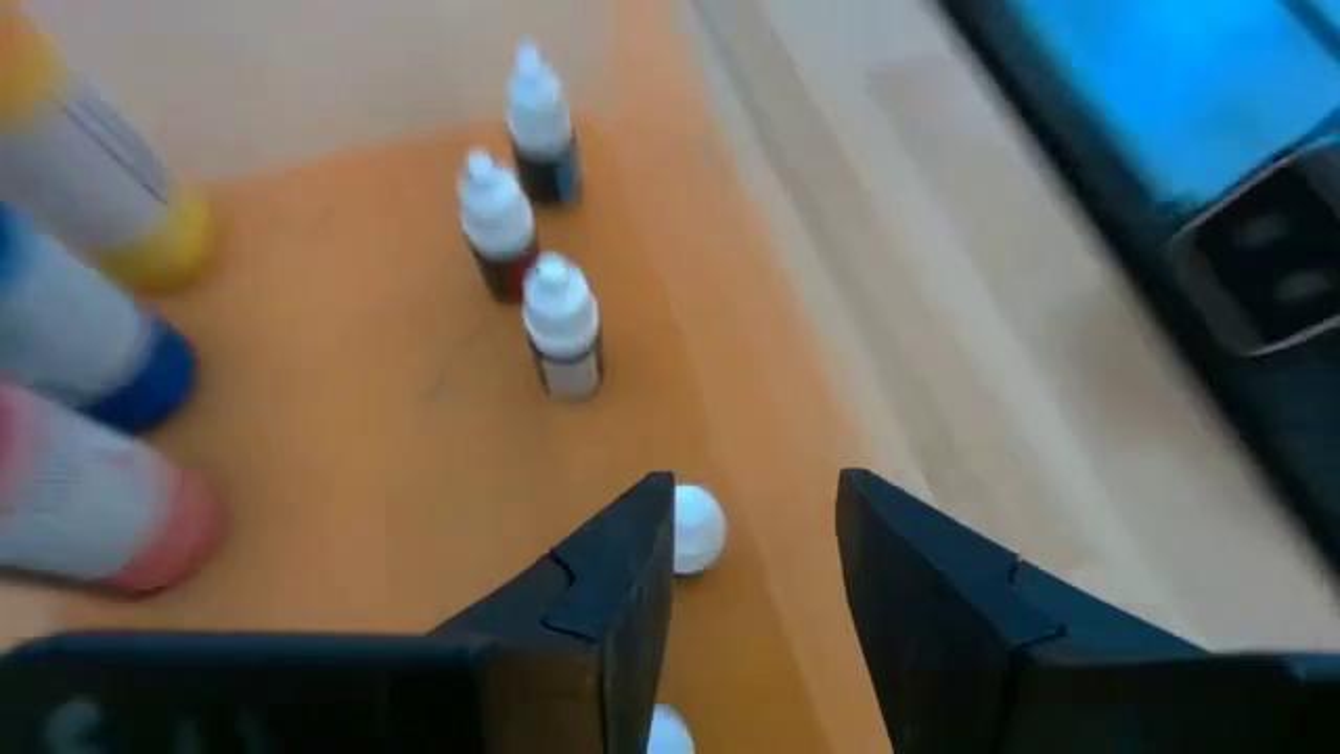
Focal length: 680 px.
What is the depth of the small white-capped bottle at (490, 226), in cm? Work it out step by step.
True size ~ 1.7 cm
Opposite edges: (468, 236), (530, 211)
Size in the image = sqrt((530 - 468)**2 + (236 - 211)**2) = 67 px
Distance = focal length * true size / size in the image = 680 * 1.7 / 67 = 17.3 cm
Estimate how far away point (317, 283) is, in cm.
19.7
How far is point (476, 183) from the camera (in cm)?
16.3
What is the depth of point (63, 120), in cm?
14.7
